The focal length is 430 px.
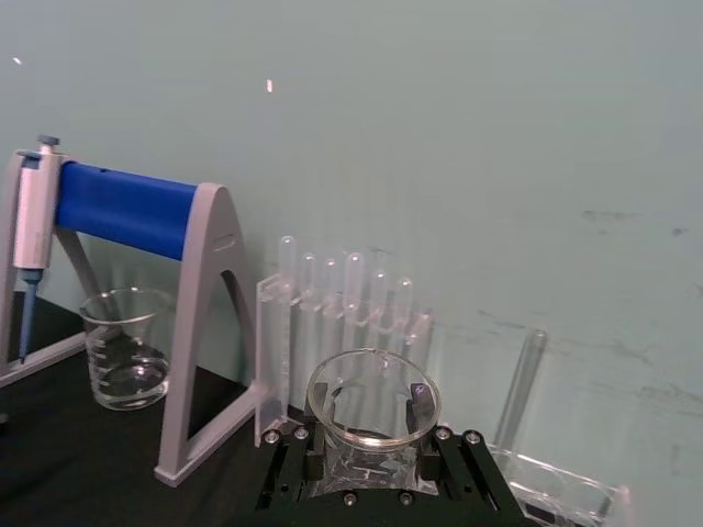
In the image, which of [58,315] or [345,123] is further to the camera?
[58,315]

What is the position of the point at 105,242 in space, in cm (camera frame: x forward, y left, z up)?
(60.8, 34.4, 3.1)

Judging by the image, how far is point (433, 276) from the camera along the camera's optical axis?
39.4cm

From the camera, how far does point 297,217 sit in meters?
0.447

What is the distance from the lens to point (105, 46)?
1.651 feet

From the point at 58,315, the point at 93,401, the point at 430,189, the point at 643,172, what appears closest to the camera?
the point at 643,172

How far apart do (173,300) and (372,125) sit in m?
0.368

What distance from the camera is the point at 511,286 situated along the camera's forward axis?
0.364 metres

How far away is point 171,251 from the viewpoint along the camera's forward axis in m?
0.390

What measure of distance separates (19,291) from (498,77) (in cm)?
81.7

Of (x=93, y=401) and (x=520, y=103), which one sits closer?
(x=520, y=103)

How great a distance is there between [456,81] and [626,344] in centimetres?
24.5

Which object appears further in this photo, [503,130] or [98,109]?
[98,109]

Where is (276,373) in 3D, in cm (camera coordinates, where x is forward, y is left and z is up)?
(45.4, 7.6, -11.6)

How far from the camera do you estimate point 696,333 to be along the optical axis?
31.1 centimetres

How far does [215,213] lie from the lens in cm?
37.3

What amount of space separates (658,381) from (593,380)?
0.044m

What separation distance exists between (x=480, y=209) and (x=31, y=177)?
0.435m

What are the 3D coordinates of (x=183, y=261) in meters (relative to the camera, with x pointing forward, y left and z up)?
(0.376, 0.143, 0.002)

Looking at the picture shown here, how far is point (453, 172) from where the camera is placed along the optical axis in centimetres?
35.9

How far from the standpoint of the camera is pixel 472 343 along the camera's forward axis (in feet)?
1.296

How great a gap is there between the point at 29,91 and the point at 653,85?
726mm

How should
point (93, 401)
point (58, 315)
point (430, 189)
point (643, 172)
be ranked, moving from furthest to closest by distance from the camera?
point (58, 315)
point (93, 401)
point (430, 189)
point (643, 172)
